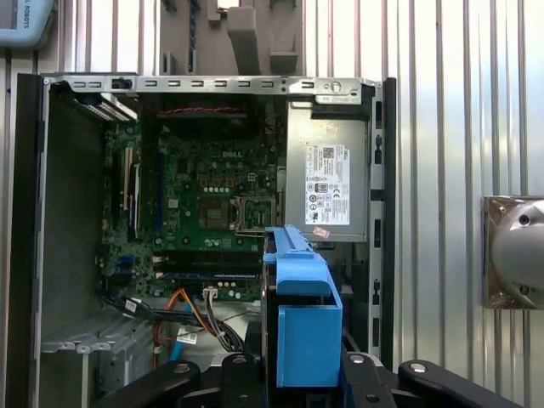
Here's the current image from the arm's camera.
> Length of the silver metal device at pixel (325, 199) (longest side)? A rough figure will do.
about 12 centimeters
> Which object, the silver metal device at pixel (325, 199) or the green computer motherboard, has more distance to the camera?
the green computer motherboard
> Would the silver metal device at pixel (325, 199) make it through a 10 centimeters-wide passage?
yes
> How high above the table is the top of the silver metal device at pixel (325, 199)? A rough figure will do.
about 16 centimeters
